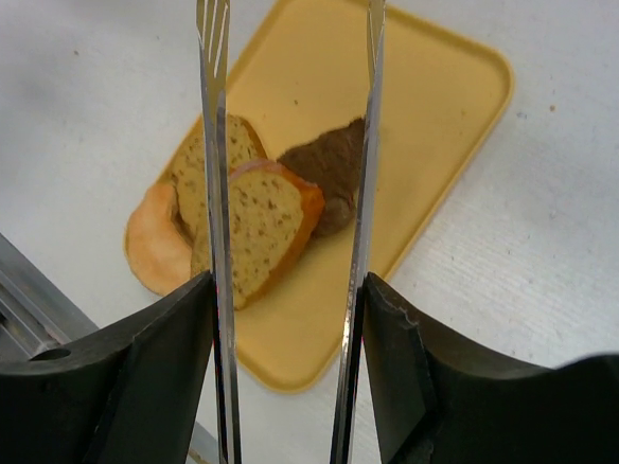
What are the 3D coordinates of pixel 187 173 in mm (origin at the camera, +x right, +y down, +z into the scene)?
(-104, -50, 352)

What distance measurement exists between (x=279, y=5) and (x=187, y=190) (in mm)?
190

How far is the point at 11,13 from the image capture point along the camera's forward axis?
0.499m

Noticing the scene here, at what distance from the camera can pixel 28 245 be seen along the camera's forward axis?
1.402ft

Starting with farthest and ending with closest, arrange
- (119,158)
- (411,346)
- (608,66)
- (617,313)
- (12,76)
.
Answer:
(12,76), (119,158), (608,66), (617,313), (411,346)

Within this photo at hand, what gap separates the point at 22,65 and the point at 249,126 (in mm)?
324

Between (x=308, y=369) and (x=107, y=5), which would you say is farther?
(x=107, y=5)

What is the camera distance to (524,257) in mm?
290

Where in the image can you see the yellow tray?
(434, 92)

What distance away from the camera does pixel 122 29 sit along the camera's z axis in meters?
0.440

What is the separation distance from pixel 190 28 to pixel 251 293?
11.42 inches

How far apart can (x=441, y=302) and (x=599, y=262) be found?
0.349 feet

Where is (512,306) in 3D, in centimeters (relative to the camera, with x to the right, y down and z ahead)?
(14.1, 5.2, 28.7)

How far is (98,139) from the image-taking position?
1.390 ft

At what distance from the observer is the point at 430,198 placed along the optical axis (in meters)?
0.314

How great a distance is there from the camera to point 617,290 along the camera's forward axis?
271 millimetres

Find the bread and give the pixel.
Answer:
(259, 224)

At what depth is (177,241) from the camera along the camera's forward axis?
33.2cm

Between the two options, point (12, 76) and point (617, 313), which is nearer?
point (617, 313)
